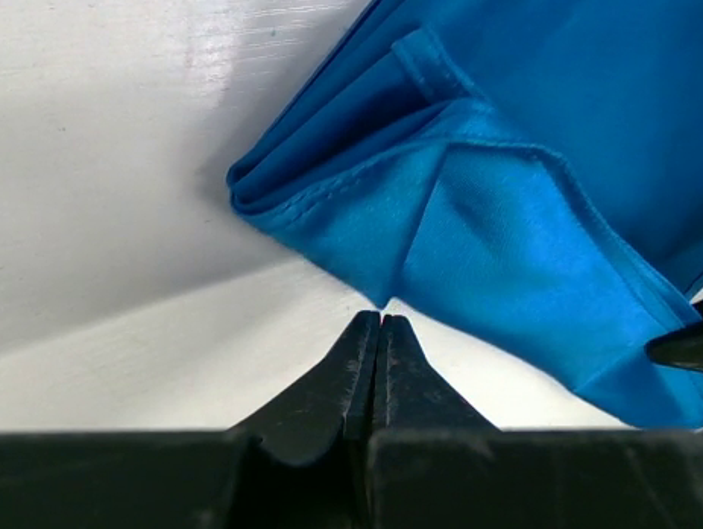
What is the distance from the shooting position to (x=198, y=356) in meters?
0.167

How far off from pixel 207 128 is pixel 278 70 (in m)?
0.020

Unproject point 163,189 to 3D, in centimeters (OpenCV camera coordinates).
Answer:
(-4.1, -1.7, 13.5)

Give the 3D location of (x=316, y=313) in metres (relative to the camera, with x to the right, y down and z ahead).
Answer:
(-0.010, 0.015, 0.179)

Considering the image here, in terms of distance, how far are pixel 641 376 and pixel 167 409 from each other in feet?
0.615

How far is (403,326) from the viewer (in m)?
0.129

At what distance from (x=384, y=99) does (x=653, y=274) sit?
4.99 inches

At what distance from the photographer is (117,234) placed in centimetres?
13.6

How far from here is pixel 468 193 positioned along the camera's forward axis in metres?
0.162

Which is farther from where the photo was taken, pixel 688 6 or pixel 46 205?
pixel 688 6

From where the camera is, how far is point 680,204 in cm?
21.8

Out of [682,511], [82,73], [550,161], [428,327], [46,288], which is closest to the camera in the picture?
[682,511]

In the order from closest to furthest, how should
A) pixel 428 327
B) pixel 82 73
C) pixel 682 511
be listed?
pixel 682 511
pixel 82 73
pixel 428 327

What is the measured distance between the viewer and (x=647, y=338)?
229mm

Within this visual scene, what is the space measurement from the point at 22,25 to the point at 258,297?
8.4cm

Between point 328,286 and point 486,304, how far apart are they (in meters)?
0.054

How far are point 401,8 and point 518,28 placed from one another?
0.035m

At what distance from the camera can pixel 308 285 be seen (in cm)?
17.1

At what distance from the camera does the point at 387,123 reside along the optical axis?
0.146 m

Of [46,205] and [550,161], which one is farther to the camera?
[550,161]

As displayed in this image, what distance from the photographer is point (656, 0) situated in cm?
15.7

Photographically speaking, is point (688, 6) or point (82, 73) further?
point (688, 6)

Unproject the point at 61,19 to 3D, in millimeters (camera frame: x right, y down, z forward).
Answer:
(-51, -43, 108)
